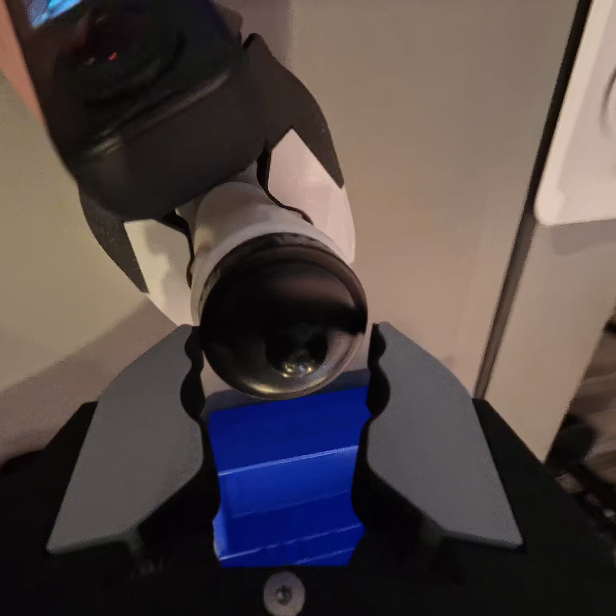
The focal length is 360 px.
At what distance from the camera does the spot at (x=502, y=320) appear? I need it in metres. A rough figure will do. ~0.44 m.
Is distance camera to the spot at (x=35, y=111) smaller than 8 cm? No.
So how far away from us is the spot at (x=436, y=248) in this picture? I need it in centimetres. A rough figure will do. ~38 cm.
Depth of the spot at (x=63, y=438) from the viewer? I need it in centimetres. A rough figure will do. ~7 cm.
